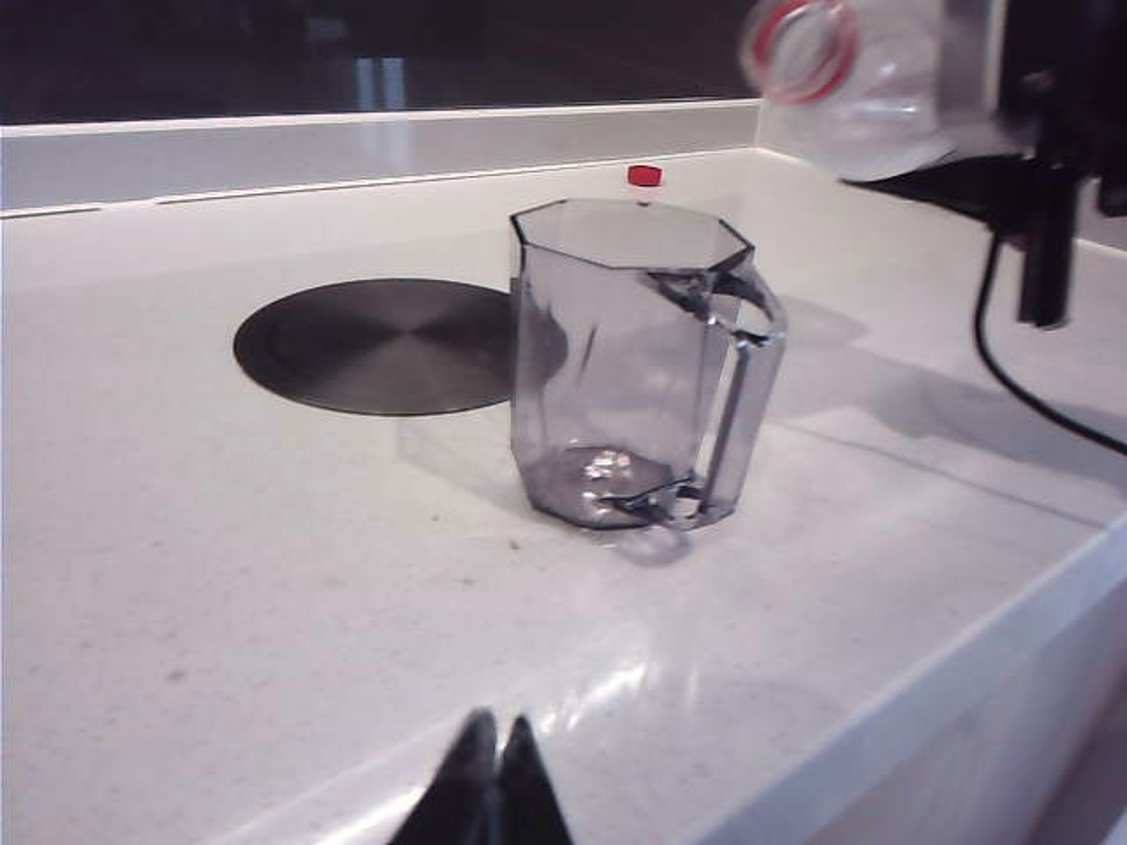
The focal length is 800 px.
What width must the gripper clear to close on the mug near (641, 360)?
8.9 centimeters
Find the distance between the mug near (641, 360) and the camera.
25.1 centimeters
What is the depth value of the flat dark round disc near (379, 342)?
41.0 centimeters
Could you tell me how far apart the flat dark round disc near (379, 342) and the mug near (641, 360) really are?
20.2 centimeters
